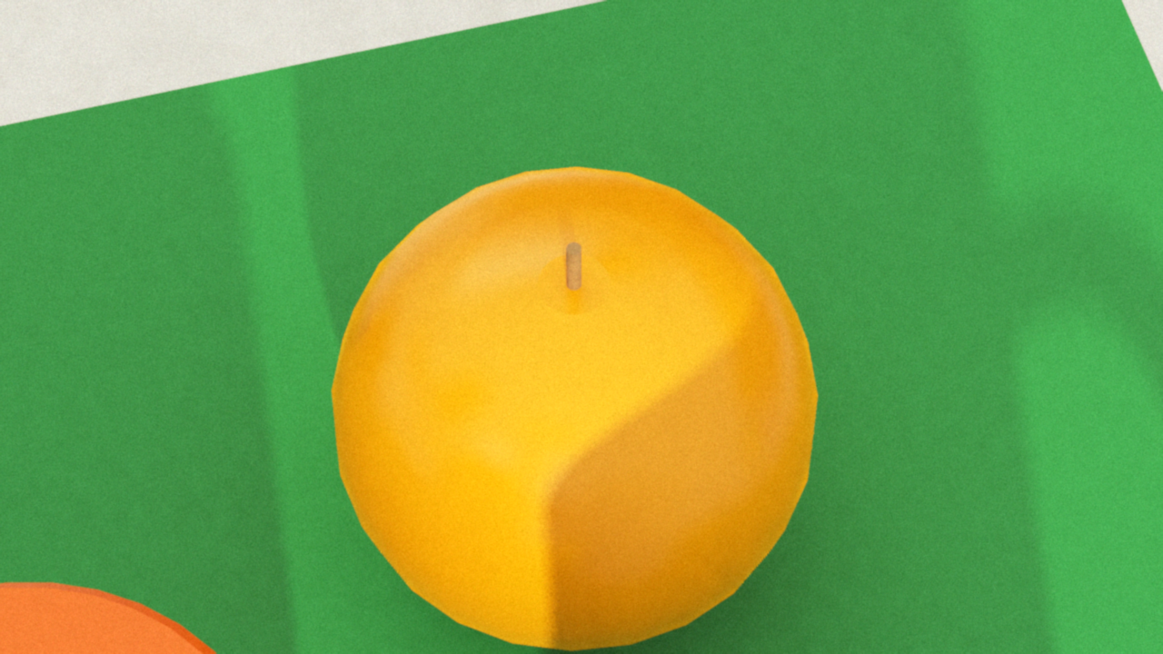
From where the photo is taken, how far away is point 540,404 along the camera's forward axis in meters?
0.558

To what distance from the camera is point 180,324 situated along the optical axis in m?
0.654

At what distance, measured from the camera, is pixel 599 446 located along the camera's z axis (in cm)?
55.7

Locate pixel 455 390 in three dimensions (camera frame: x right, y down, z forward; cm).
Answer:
(-2.0, 1.0, 56.2)

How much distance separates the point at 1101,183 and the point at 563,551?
0.535ft

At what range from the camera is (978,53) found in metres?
0.689

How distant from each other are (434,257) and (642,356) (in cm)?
4.1

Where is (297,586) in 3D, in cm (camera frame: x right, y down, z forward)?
(-5.1, 4.7, 62.3)

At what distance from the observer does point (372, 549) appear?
2.056 feet

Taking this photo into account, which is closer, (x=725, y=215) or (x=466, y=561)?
(x=466, y=561)

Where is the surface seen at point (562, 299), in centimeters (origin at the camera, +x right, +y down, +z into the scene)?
(-0.3, -0.5, 56.4)

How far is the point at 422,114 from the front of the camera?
0.681 metres

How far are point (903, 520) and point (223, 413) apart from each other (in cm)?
12.7

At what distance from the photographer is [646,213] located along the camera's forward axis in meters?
0.579

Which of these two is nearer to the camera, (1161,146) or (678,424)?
(678,424)

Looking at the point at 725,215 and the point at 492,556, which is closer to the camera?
the point at 492,556

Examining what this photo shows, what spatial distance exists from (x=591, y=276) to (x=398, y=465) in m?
0.045

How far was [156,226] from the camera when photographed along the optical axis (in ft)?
2.185

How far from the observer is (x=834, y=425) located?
64.1 cm

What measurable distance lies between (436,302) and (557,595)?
0.052 meters

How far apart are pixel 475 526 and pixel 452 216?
0.055m
